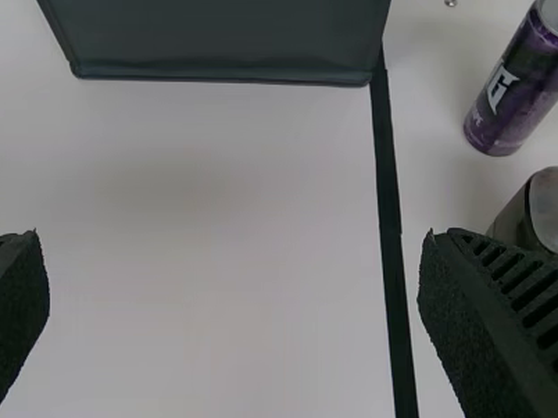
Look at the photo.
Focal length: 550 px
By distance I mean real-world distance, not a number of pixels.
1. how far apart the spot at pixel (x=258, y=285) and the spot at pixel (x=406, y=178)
16.5 cm.
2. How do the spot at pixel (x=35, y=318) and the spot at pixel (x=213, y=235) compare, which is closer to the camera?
The spot at pixel (x=35, y=318).
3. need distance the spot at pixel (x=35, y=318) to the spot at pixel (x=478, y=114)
45.2 cm.
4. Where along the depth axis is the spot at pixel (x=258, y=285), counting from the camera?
44.7 cm.
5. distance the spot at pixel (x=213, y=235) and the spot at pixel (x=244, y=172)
6.6 cm.
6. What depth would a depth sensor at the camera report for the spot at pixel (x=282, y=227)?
47.0 cm.
